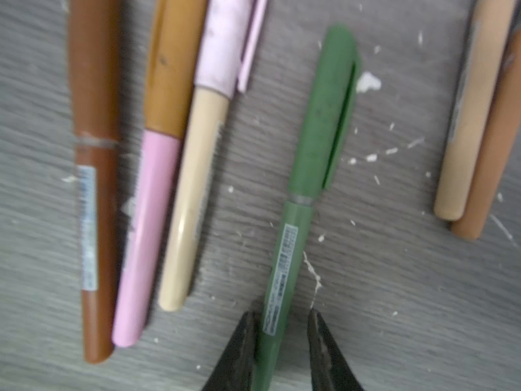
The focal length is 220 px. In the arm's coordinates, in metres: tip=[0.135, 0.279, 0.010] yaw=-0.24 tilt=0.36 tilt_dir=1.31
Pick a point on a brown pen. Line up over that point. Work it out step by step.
Brown pen: pixel (93, 169)
Going straight down, the gripper lands at: (281, 322)
Offset right in the picture ≈ -0.065 m
Offset up in the picture ≈ 0.061 m
Picture right, in the arm's axes = (cos(yaw), sin(yaw)) = (cos(-0.24), sin(-0.24)) = (0.971, -0.238)
Picture up, in the arm's axes = (-sin(yaw), cos(yaw)) = (0.238, 0.971)
Move = offset right * picture right + offset up * picture up = -0.065 * (0.971, -0.238) + 0.061 * (0.238, 0.971) = (-0.049, 0.075) m
Goal = tip + move = (0.135, 0.279) + (-0.049, 0.075) = (0.086, 0.354) m
Distance to move = sqrt((-0.049)^2 + 0.075^2) = 0.090 m
Already lined up (within 0.02 m)? 0.090 >= 0.02, so no
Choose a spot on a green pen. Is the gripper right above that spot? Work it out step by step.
Green pen: pixel (282, 257)
Going straight down, the gripper lands at: (281, 322)
Offset right in the picture ≈ 0.000 m
Offset up in the picture ≈ 0.030 m
Picture right, in the arm's axes = (cos(yaw), sin(yaw)) = (cos(-0.24), sin(-0.24)) = (0.971, -0.238)
Picture up, in the arm's axes = (-sin(yaw), cos(yaw)) = (0.238, 0.971)
Move = offset right * picture right + offset up * picture up = 0.000 * (0.971, -0.238) + 0.030 * (0.238, 0.971) = (0.007, 0.029) m
Goal = tip + move = (0.135, 0.279) + (0.007, 0.029) = (0.142, 0.308) m
Distance to move = sqrt(0.007^2 + 0.029^2) = 0.030 m
Lined up (within 0.02 m)? 0.030 >= 0.02, so no
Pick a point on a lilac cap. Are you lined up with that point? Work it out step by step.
Lilac cap: pixel (221, 50)
Going straight down, the gripper lands at: (281, 322)
Offset right in the picture ≈ -0.020 m
Offset up in the picture ≈ 0.098 m
Picture right, in the arm's axes = (cos(yaw), sin(yaw)) = (cos(-0.24), sin(-0.24)) = (0.971, -0.238)
Picture up, in the arm's axes = (-sin(yaw), cos(yaw)) = (0.238, 0.971)
Move = offset right * picture right + offset up * picture up = -0.020 * (0.971, -0.238) + 0.098 * (0.238, 0.971) = (0.004, 0.100) m
Goal = tip + move = (0.135, 0.279) + (0.004, 0.100) = (0.139, 0.379) m
Distance to move = sqrt(0.004^2 + 0.100^2) = 0.100 m
Lined up (within 0.02 m)? 0.100 >= 0.02, so no
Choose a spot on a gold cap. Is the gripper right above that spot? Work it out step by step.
Gold cap: pixel (174, 67)
Going straight down, the gripper lands at: (281, 322)
Offset right in the picture ≈ -0.036 m
Offset up in the picture ≈ 0.093 m
Picture right, in the arm's axes = (cos(yaw), sin(yaw)) = (cos(-0.24), sin(-0.24)) = (0.971, -0.238)
Picture up, in the arm's axes = (-sin(yaw), cos(yaw)) = (0.238, 0.971)
Move = offset right * picture right + offset up * picture up = -0.036 * (0.971, -0.238) + 0.093 * (0.238, 0.971) = (-0.013, 0.099) m
Goal = tip + move = (0.135, 0.279) + (-0.013, 0.099) = (0.122, 0.378) m
Distance to move = sqrt((-0.013)^2 + 0.099^2) = 0.100 m
Lined up (within 0.02 m)? 0.100 >= 0.02, so no
